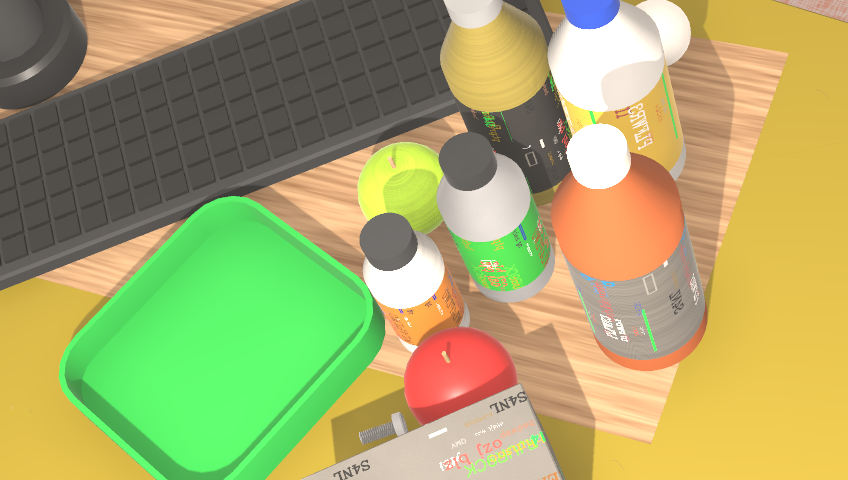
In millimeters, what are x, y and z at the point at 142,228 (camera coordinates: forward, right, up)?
(1104, -183, 7)

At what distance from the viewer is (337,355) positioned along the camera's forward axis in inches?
40.42

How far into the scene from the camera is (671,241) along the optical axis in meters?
0.872

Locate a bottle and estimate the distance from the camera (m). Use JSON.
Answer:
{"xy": [617, 77], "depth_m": 0.928}

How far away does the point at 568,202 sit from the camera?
0.865m

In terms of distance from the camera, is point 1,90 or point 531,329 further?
point 1,90

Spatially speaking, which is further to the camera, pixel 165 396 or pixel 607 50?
pixel 165 396

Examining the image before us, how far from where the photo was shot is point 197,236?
3.560ft

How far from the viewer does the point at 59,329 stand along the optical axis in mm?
1092

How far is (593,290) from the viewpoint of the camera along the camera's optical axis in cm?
90.1

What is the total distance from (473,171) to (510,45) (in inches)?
2.90

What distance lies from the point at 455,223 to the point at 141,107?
0.982 ft

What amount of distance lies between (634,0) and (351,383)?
0.314m

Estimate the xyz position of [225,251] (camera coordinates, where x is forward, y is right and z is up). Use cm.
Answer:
(108.5, -12.7, -0.7)

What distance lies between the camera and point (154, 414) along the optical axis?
1039 mm

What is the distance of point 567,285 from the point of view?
101.4 centimetres

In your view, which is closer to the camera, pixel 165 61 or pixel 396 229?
pixel 396 229

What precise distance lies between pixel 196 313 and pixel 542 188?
231mm
